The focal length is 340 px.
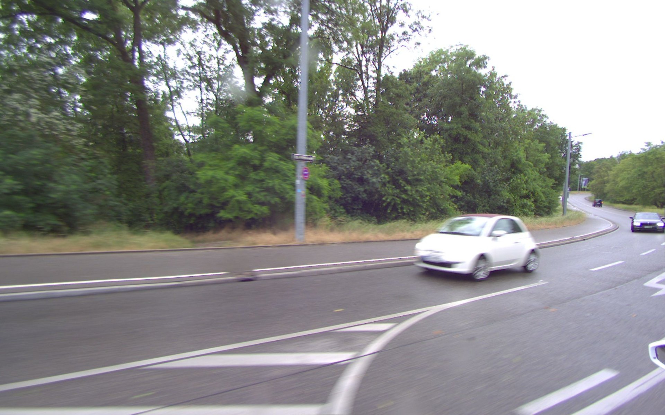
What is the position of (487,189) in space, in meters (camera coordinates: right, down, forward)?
(12.47, -1.63, 27.98)

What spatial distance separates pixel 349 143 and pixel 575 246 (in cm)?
1308

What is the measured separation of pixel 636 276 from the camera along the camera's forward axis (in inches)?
315

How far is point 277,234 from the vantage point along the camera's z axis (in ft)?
39.4

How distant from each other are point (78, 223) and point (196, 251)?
6235 millimetres

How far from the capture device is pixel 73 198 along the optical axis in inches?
432

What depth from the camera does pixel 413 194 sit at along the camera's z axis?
19.9m

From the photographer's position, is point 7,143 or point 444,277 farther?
point 7,143

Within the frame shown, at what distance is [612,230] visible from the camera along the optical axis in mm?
24260

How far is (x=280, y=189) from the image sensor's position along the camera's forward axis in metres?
13.5

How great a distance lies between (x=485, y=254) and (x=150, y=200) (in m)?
18.0

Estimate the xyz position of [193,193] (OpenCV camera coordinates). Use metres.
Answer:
(-6.71, -0.74, 16.17)

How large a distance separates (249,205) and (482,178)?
2047cm

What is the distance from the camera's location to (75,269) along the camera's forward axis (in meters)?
6.82

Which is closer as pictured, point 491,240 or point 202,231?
point 491,240

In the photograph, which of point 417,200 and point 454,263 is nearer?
point 454,263

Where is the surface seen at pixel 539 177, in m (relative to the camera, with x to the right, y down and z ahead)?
(20.41, -3.11, 34.13)

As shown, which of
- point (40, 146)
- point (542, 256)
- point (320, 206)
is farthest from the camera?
point (320, 206)

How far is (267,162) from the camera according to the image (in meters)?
13.1

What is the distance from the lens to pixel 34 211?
1052 cm

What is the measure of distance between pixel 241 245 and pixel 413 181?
13.4 metres

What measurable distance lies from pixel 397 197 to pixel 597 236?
39.1ft

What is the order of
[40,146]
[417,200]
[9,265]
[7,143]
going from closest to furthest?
1. [9,265]
2. [40,146]
3. [7,143]
4. [417,200]
